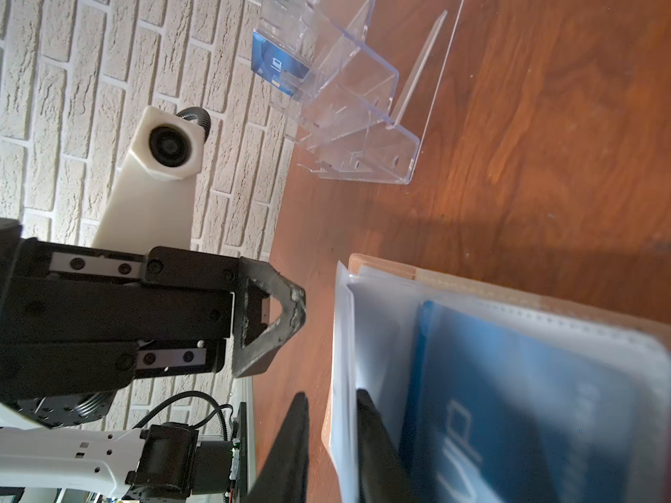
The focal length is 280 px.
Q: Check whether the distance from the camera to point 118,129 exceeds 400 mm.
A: Yes
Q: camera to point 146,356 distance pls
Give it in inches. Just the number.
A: 6
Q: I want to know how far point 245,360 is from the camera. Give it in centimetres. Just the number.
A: 15
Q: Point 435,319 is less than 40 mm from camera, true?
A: No
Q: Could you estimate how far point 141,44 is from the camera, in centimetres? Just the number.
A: 54
